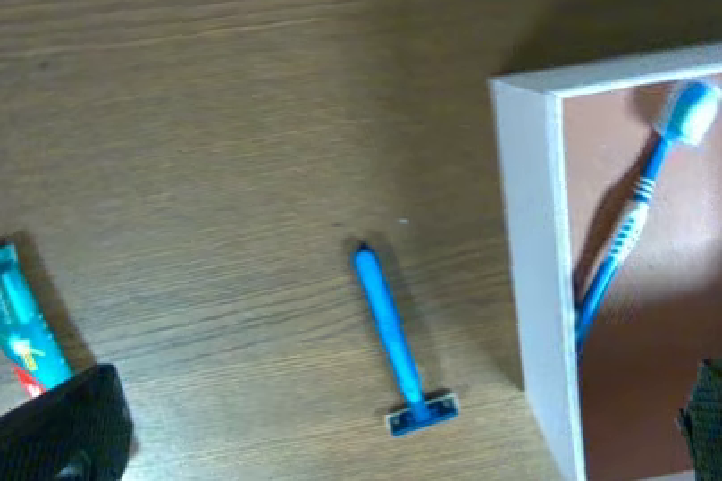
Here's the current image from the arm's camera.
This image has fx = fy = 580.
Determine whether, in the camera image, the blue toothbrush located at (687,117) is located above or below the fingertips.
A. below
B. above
B
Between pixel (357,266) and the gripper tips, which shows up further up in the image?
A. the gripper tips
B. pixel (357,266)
B
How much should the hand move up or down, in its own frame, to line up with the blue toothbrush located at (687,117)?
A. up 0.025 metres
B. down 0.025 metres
B
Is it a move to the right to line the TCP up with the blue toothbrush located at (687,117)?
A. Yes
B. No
A
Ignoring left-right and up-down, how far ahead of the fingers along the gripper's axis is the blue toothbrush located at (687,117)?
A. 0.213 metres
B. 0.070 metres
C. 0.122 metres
A
